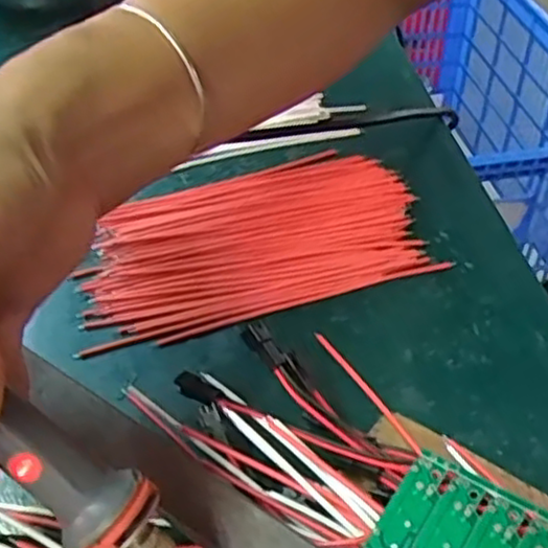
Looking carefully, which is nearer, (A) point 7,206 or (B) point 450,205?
(A) point 7,206

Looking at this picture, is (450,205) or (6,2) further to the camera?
(6,2)

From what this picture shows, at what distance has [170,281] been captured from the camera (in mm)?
354

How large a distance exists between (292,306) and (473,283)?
0.086 m

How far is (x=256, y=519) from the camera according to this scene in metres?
0.235

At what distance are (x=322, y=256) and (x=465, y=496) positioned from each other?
0.151 meters

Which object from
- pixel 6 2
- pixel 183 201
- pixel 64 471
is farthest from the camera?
pixel 6 2

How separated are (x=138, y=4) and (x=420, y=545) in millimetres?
214

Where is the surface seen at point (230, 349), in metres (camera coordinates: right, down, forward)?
(-0.019, 0.033, 0.329)

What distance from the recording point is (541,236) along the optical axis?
3.381 feet

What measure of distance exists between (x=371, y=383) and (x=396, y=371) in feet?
0.041

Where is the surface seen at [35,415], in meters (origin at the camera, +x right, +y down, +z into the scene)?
(-0.062, 0.037, 0.196)

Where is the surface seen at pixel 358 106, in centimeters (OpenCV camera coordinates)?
(5.1, -10.1, 45.7)

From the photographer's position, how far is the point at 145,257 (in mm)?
359

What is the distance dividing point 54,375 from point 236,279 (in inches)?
3.86

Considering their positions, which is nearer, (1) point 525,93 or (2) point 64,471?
(2) point 64,471

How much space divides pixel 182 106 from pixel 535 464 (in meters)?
0.187

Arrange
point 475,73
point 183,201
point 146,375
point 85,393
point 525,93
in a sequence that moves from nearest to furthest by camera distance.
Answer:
point 85,393 → point 146,375 → point 183,201 → point 525,93 → point 475,73

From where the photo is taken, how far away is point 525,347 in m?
0.317

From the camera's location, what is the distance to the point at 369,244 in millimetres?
367

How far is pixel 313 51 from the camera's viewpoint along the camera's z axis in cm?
33.3

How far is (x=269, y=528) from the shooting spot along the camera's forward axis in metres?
0.232

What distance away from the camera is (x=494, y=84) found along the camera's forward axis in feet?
4.512
